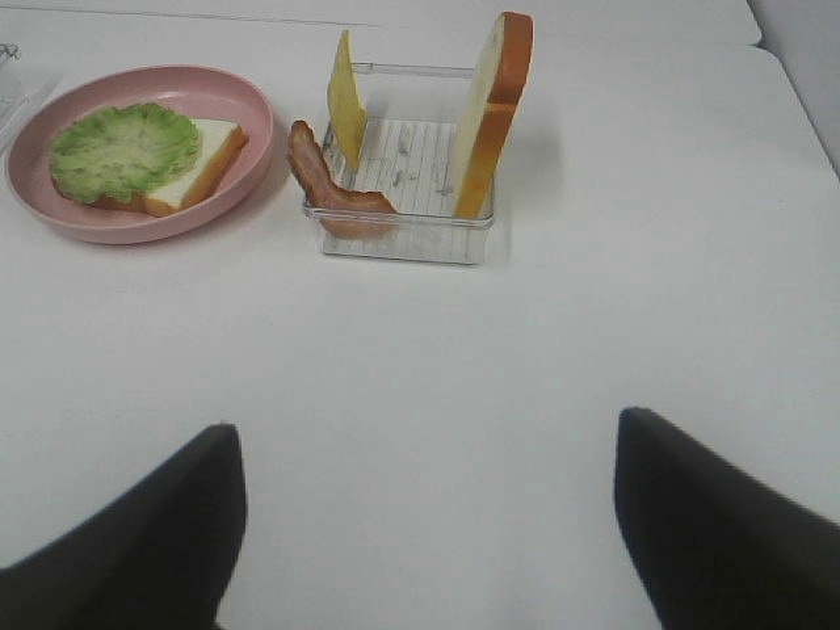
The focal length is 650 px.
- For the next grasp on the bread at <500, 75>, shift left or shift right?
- right
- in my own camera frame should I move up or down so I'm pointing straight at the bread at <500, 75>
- up
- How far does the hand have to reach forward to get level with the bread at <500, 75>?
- 33.2 centimeters
